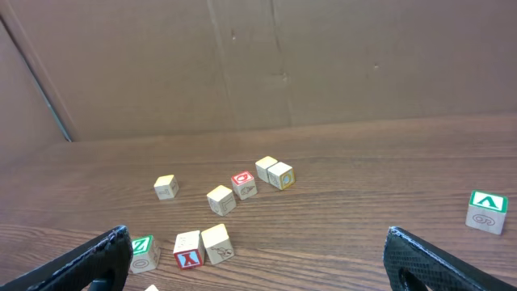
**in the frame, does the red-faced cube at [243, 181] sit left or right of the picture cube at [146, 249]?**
right

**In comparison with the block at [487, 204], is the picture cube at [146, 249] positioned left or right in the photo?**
left

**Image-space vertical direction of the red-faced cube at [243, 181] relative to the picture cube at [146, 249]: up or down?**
up

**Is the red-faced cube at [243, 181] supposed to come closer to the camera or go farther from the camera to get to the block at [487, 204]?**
closer

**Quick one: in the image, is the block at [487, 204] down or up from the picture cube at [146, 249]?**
up

